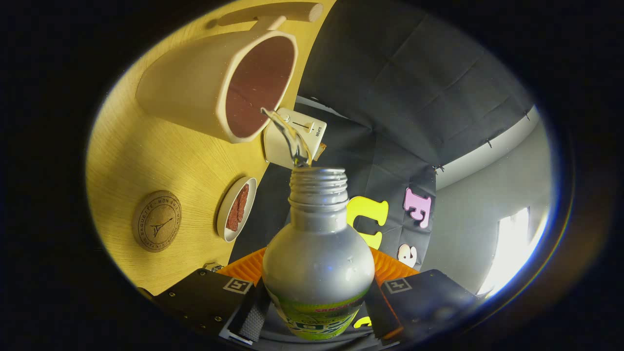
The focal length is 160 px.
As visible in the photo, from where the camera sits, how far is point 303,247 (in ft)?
0.237

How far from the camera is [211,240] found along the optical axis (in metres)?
0.294

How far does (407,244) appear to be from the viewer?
0.873 metres

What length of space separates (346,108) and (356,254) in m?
1.021

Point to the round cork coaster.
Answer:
(157, 220)

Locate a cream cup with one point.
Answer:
(219, 83)

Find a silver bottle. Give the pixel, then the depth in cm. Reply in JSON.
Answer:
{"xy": [318, 253], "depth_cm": 6.9}

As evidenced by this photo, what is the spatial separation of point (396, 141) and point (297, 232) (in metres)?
1.219

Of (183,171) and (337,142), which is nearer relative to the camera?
(183,171)

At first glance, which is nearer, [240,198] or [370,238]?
[240,198]

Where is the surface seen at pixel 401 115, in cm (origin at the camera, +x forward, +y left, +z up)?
(86.7, -56.2, 50.3)

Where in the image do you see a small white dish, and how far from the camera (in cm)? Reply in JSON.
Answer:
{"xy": [237, 208], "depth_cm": 34.4}

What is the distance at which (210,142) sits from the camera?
0.602 ft

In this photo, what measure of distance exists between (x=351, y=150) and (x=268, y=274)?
0.910m

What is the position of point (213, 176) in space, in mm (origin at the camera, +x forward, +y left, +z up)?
(232, 175, 11)

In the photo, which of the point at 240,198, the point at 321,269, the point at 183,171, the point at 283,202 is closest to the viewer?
the point at 321,269

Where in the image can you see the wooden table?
(146,151)

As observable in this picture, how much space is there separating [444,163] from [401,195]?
811mm

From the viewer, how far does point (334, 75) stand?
27.46 inches

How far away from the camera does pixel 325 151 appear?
2.781 ft

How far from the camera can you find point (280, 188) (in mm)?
701

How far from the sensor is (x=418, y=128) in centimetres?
93.1

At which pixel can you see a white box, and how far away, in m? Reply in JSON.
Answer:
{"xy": [277, 147], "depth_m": 0.401}
